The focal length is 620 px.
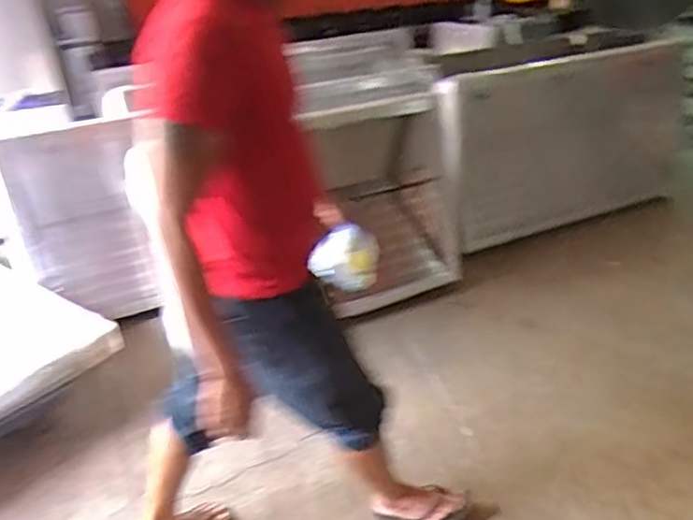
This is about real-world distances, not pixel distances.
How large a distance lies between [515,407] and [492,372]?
0.506 ft

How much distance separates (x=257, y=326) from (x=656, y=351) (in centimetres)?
163.5

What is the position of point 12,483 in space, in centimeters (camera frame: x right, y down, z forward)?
(-97.0, 64.8, 178.7)

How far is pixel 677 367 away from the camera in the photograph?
6.913 feet

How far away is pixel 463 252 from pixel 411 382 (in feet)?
2.576

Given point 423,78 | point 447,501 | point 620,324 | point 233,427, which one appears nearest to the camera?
point 233,427

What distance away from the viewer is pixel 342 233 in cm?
161.8

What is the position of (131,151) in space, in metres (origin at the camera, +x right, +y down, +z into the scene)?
(-0.756, -0.379, 2.162)

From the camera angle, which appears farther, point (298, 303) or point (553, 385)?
point (553, 385)

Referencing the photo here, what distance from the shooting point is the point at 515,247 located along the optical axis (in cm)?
275.3

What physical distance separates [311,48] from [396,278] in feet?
3.435

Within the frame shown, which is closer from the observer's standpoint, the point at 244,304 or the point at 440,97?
the point at 244,304

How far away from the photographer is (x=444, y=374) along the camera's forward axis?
2.179 meters

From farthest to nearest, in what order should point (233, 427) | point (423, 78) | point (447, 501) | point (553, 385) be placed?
1. point (423, 78)
2. point (553, 385)
3. point (447, 501)
4. point (233, 427)

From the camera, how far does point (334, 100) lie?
2.083 m

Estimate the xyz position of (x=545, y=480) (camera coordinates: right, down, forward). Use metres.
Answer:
(0.552, 0.610, 1.706)

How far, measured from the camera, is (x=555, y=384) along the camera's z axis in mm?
2082

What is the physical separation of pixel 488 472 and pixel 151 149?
1.492 metres

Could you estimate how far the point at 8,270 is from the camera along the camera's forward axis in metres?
2.546

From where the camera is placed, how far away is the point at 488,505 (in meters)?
1.649

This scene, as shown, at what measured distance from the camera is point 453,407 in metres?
2.065

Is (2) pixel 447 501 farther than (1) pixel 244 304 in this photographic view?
Yes

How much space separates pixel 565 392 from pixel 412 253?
0.833 metres
